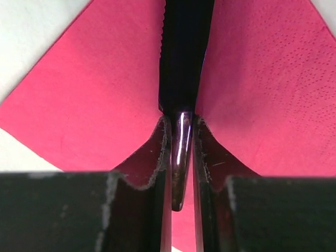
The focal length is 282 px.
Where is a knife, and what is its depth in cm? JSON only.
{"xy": [190, 25], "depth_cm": 11.7}
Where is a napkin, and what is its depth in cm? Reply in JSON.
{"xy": [97, 89], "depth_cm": 15.4}
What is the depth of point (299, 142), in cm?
15.2
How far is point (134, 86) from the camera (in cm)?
14.8
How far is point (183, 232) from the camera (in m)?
0.24
